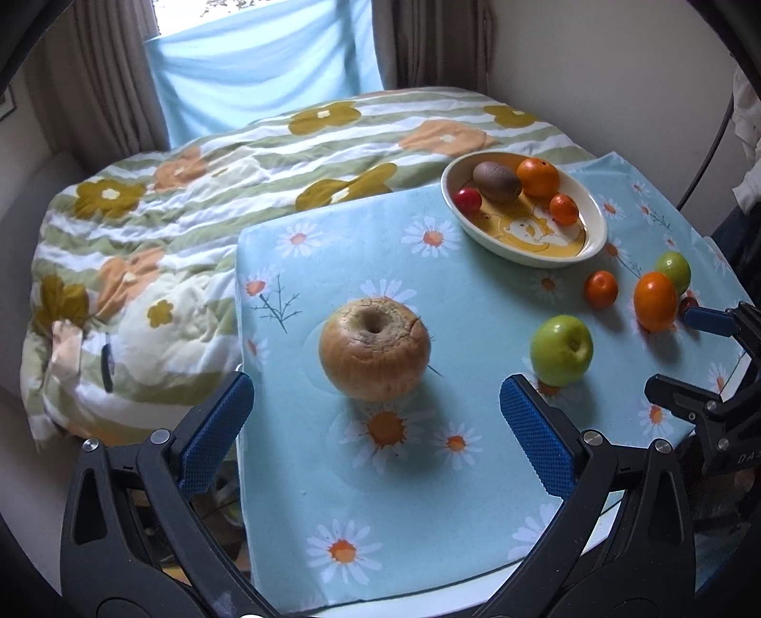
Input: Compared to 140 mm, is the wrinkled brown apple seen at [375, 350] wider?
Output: no
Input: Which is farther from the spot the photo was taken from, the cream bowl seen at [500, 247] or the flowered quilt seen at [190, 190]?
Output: the flowered quilt
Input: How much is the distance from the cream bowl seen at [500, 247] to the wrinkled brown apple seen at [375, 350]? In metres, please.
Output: 0.150 m
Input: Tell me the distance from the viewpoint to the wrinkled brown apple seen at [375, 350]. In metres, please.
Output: 0.164 m
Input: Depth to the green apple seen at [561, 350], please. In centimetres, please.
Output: 16.7 cm
